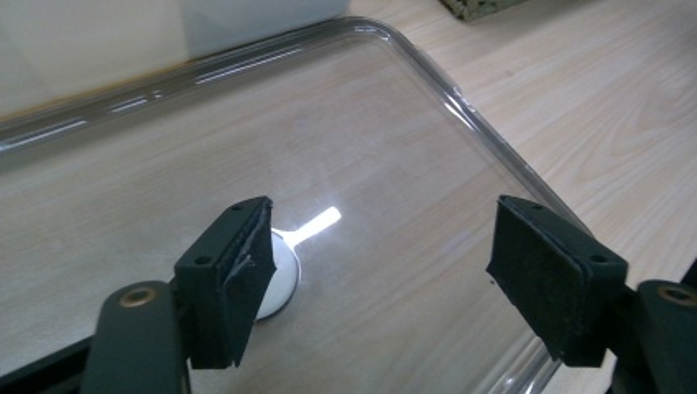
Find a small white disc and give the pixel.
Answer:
(281, 274)

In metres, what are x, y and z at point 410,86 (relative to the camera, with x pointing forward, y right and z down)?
(0.205, 0.035, -0.064)

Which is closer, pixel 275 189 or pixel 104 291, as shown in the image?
pixel 104 291

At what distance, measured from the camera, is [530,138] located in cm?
21.2

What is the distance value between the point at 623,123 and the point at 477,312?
0.613 ft

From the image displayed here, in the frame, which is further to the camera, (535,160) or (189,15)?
(535,160)

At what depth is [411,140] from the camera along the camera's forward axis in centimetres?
18.8

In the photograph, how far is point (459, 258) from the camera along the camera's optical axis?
16.3cm

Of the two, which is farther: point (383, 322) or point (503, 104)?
point (503, 104)

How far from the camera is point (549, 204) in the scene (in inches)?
7.49

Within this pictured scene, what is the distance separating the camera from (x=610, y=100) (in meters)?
0.248

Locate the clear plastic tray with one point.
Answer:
(459, 99)

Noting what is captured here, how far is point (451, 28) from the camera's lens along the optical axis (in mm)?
241

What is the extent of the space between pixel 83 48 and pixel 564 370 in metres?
0.232

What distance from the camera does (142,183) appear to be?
145 mm

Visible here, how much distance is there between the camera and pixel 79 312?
12.0 cm

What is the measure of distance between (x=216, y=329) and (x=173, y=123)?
0.122 m

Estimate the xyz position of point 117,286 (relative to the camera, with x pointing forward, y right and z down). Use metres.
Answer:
(0.126, -0.083, 0.032)
